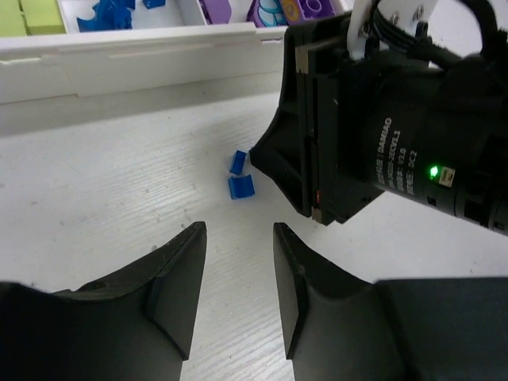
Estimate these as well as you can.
So if I just push forward from here, do I pass within 3 cm of the small blue lego located at <240, 186>? (Y/N)
=> N
how much further does the gripper need to advance to be level with the small blue lego located at <240, 186>
Answer in centimetres. Round it.
=> 7 cm
How far is the lime-green brick located at <43, 17> beyond where the jaws currently end, along the gripper axis? Answer in centimetres. Round it.
=> 11 cm
By how much, and which way, is the lime-green brick located at <43, 17> off to the side of the gripper? Answer in centimetres. Round it.
=> Left by 12 cm
